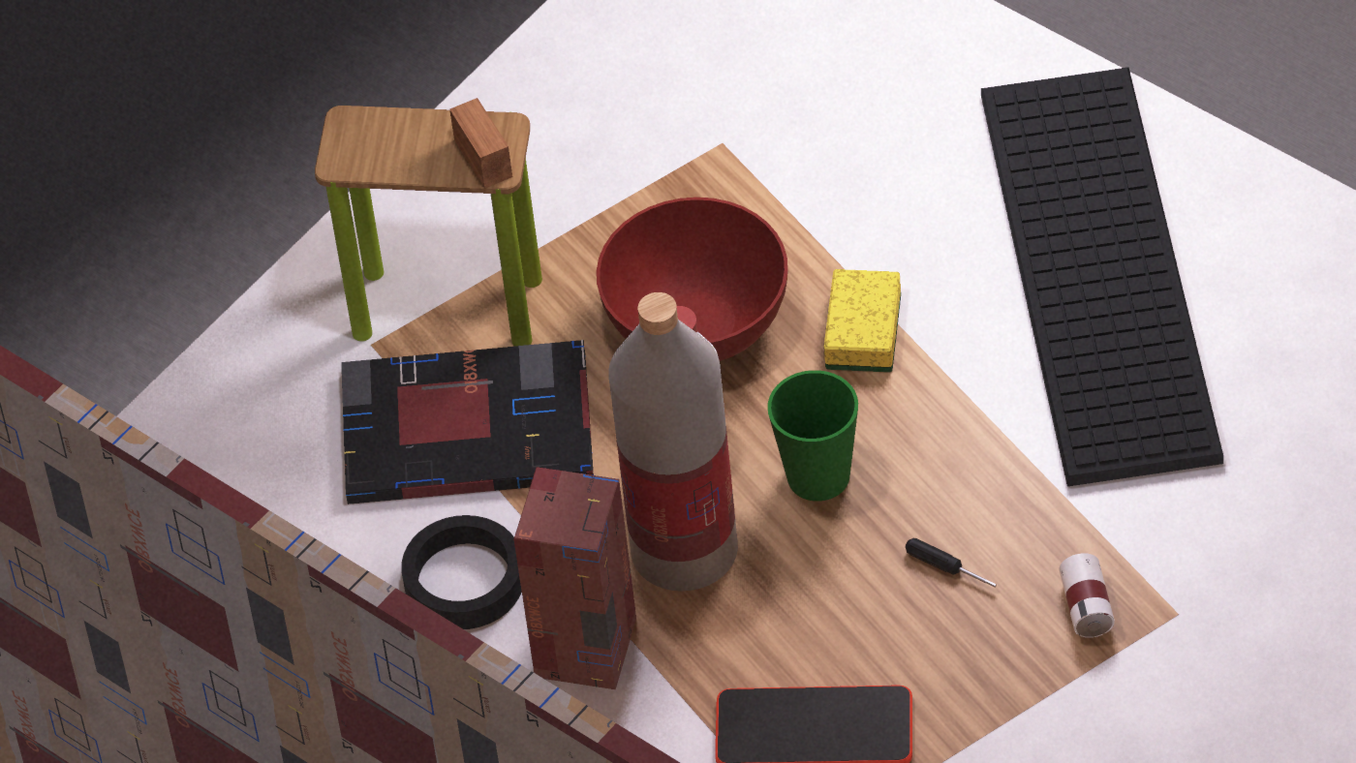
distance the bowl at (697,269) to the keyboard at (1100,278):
1 ft
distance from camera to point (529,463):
15 ft
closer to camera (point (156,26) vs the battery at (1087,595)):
the battery at (1087,595)
